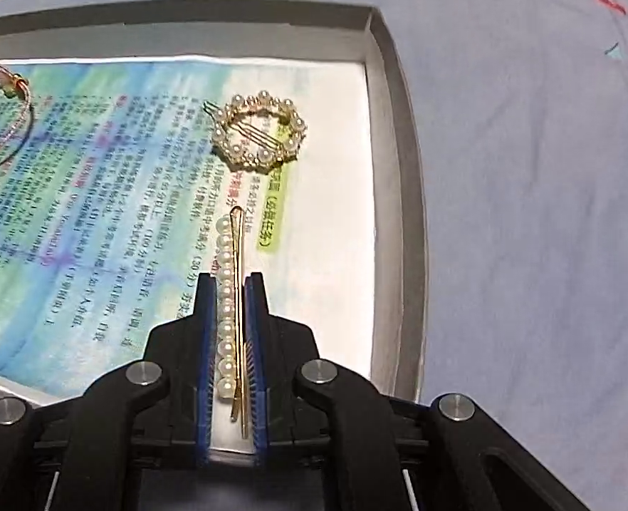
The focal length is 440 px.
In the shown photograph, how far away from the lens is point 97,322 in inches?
5.36

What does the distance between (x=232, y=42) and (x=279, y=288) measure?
133 mm

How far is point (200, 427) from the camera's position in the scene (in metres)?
0.074

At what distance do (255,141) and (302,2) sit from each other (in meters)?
0.075

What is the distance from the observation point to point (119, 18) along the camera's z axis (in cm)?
18.9

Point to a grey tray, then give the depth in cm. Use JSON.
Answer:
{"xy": [399, 142], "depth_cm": 15.1}

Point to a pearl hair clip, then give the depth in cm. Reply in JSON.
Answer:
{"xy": [231, 285], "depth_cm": 14.4}

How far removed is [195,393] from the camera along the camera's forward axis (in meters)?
0.079

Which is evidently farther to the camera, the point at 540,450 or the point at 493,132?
the point at 493,132

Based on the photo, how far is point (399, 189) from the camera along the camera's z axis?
14.4 cm

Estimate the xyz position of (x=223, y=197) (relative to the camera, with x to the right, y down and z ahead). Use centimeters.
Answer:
(-3.5, -2.2, 16.6)

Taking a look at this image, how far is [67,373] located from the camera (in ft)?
0.411

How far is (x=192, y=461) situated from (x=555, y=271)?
0.510 ft

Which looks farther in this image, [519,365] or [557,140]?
[557,140]

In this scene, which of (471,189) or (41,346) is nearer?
(41,346)

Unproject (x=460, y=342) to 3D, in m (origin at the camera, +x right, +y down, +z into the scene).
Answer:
(0.052, 0.032, 0.148)

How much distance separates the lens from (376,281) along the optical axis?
0.150 metres

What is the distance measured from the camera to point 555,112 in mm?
211

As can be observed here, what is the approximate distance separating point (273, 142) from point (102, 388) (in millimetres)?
132

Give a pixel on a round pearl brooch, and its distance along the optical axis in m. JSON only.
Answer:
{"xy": [259, 130], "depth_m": 0.184}
